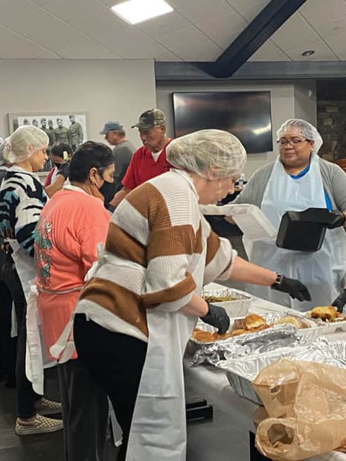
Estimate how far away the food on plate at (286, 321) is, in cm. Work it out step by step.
Edges: (274, 322), (302, 326)
Real size: about 9.3 cm
Apparent size = sqrt((302 - 274)^2 + (326 - 322)^2) = 28 px
Focal length: about 700 px
Depth = focal length * real size / apparent size = 700 * 9.3 / 28 = 232.5 cm
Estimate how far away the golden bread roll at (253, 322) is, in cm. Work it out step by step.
Edges: (242, 323), (265, 320)
Real size: about 7.7 cm
Apparent size = sqrt((265 - 242)^2 + (323 - 320)^2) = 23 px
Depth = focal length * real size / apparent size = 700 * 7.7 / 23 = 234.3 cm
